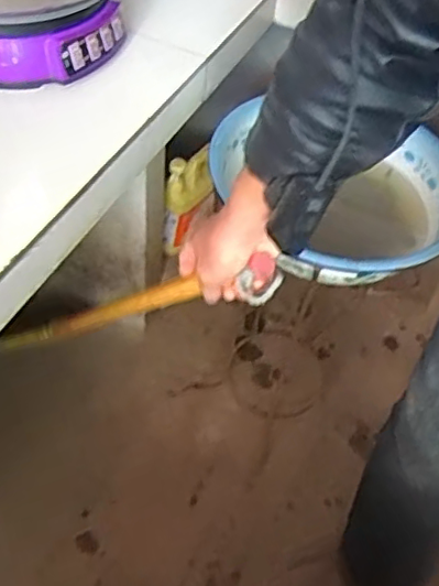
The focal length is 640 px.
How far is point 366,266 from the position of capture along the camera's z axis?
78.1cm

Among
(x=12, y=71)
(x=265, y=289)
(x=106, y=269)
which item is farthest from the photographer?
(x=106, y=269)

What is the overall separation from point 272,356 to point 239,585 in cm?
41.0

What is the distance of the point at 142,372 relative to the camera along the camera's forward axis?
1339mm

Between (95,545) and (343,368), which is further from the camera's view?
(343,368)

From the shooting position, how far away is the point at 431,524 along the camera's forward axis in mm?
843

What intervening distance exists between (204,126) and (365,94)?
0.794m

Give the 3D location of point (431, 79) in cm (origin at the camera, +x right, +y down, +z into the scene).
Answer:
(14.9, -14.9, 43.1)

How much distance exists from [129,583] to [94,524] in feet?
0.354

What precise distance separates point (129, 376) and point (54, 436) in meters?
0.175

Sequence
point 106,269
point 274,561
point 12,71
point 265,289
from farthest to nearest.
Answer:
point 106,269 > point 274,561 > point 12,71 > point 265,289

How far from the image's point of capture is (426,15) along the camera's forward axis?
36.1 cm

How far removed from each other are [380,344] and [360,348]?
0.146 ft

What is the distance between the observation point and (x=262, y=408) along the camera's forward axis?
4.318ft

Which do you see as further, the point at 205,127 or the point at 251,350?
the point at 251,350

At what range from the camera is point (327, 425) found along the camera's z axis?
1.288 m

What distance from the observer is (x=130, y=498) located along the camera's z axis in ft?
3.946

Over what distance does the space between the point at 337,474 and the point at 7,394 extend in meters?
0.618

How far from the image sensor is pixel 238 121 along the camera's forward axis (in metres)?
0.931

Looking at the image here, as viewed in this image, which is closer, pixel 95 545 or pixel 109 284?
pixel 95 545

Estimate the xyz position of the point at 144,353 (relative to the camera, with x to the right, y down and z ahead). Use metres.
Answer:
(-0.153, 0.110, 1.361)

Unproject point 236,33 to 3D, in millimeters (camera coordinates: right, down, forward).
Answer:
(24, -367, 858)

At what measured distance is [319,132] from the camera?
476 mm
